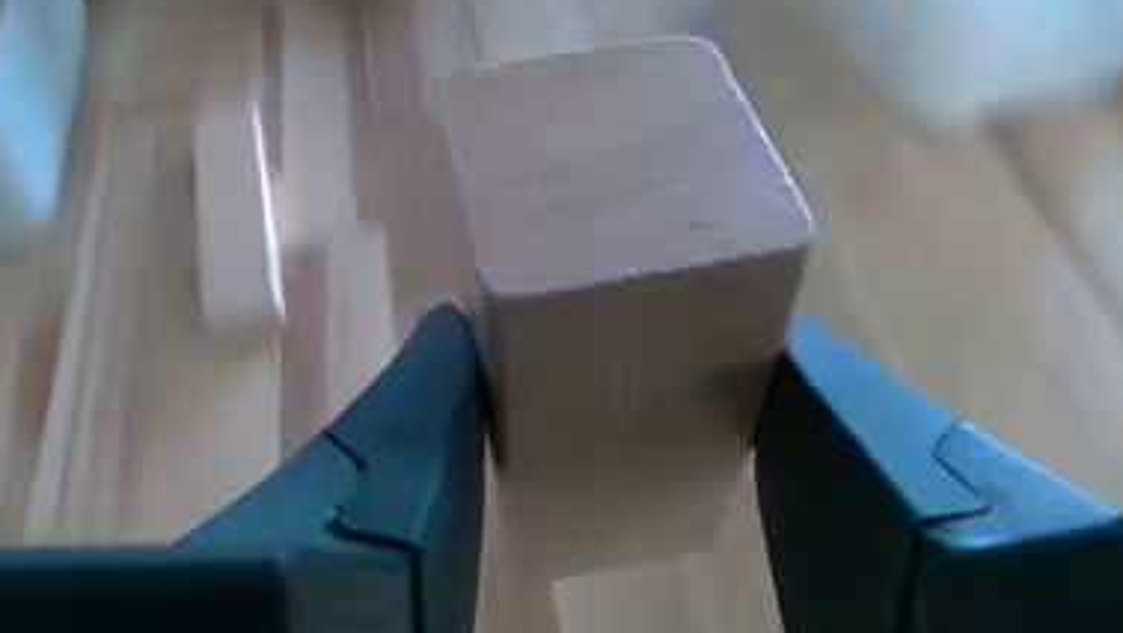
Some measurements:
the tan block located at x=640, y=227 camera distance: 8.3 cm
the tan block located at x=640, y=227_width: 2.8 cm
